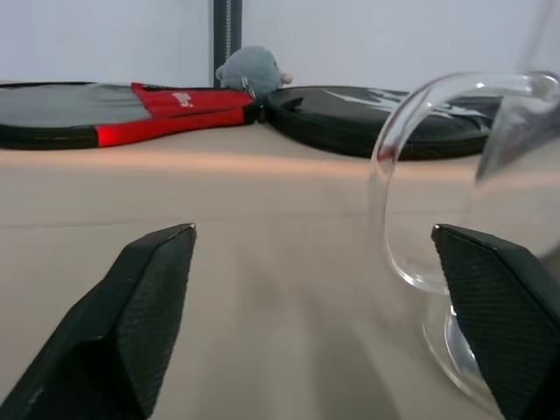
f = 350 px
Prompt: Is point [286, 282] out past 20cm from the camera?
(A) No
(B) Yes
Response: A

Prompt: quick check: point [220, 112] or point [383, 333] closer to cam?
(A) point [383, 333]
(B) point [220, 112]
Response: A

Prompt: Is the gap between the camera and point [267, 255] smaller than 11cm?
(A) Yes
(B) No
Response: B

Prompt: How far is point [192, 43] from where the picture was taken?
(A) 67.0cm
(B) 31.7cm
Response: A

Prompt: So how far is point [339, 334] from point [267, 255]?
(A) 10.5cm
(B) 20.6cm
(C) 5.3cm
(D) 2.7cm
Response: C

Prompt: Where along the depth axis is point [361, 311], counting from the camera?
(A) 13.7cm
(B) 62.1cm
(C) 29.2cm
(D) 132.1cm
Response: A

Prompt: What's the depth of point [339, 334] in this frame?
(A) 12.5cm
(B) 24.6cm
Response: A

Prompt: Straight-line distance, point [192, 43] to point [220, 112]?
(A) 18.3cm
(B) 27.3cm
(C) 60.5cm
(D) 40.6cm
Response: D

